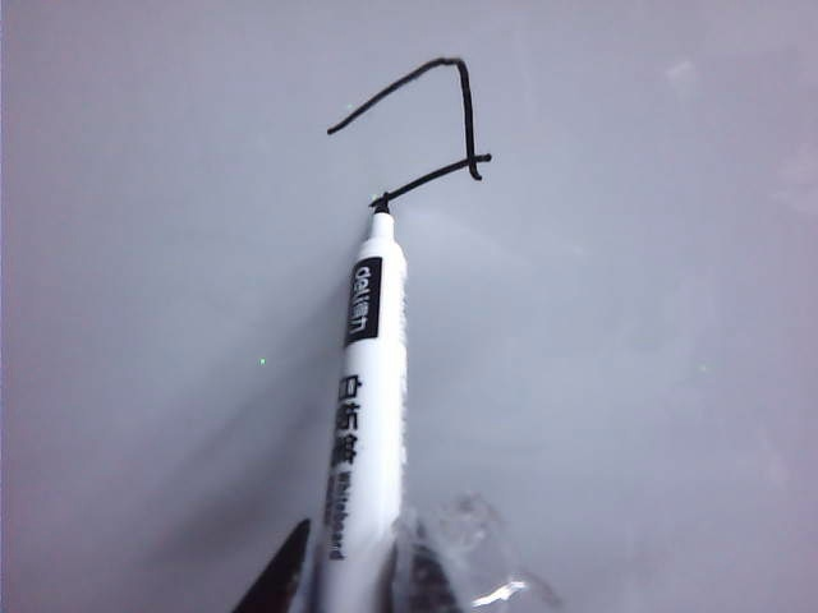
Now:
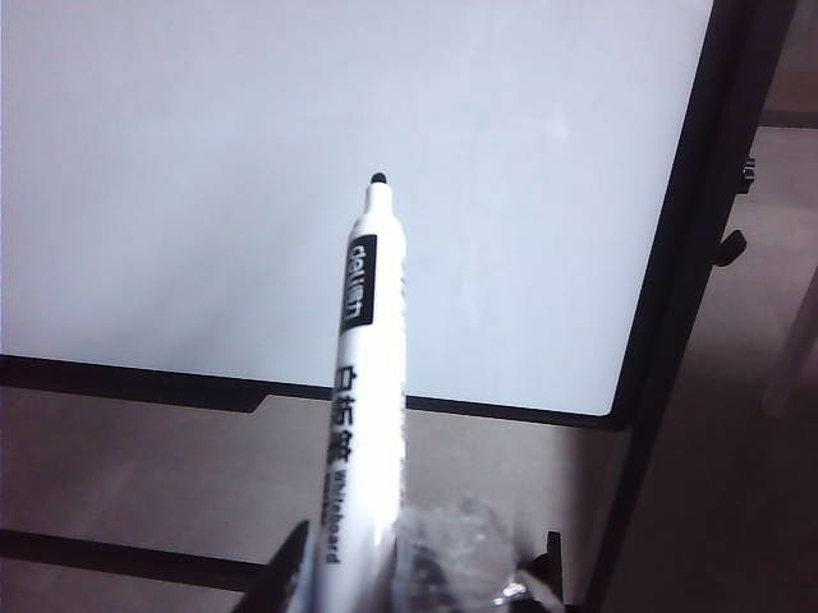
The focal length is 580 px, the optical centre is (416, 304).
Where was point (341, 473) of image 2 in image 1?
on the gripper
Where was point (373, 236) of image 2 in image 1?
moved
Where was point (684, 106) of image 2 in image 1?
out of view
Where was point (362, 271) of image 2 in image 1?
moved
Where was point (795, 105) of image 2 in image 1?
out of view
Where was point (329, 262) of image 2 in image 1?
out of view
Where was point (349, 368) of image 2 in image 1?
moved
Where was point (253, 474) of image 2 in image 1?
out of view
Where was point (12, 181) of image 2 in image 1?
out of view
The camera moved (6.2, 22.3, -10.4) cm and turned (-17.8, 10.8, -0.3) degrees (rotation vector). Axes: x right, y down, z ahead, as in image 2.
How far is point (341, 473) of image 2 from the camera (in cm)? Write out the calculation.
Match in image 1: it moves with the camera, so can't triangulate
Depth by eye ~ 10.4 cm
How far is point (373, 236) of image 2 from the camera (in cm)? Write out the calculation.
Match in image 1: it moved, so can't triangulate
Depth by eye ~ 13.9 cm
